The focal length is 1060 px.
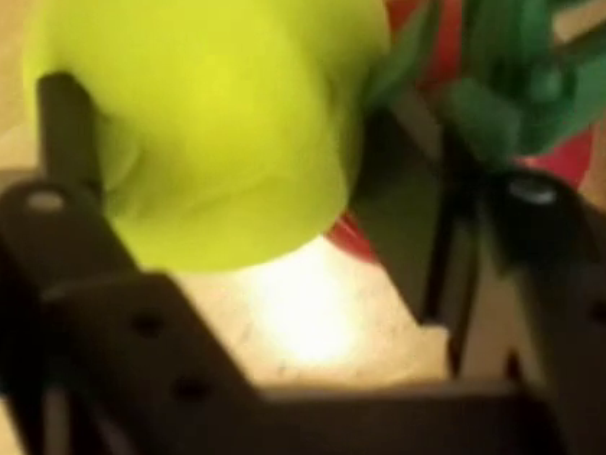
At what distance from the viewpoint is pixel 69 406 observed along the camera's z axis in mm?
93

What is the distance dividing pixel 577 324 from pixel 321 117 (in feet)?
0.22

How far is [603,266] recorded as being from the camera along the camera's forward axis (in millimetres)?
115

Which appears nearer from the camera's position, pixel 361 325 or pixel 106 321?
pixel 106 321

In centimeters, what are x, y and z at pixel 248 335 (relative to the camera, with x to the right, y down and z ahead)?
(-1.4, 2.7, 26.8)

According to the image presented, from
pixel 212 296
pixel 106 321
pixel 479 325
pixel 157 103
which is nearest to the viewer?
pixel 106 321

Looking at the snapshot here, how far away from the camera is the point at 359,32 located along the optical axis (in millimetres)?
168

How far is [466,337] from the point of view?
14.3 centimetres

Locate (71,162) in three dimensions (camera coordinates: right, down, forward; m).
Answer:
(-0.030, -0.008, 0.136)

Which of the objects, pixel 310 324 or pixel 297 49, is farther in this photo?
pixel 310 324

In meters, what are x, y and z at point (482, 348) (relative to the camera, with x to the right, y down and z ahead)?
(0.020, 0.013, 0.129)

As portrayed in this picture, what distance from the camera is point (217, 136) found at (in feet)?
0.52

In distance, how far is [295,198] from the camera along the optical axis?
16.6 centimetres

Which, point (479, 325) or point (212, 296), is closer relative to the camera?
point (479, 325)

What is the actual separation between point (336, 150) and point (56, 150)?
4.6 centimetres

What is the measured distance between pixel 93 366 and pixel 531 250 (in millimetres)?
53

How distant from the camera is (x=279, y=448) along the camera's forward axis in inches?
3.15

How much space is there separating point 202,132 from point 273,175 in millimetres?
13

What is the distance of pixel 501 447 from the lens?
96 mm

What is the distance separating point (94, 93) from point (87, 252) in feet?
0.18

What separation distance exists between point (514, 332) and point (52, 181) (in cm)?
5.7

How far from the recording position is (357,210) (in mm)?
181

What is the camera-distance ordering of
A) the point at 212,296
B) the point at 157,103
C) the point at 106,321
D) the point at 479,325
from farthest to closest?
the point at 212,296 → the point at 157,103 → the point at 479,325 → the point at 106,321
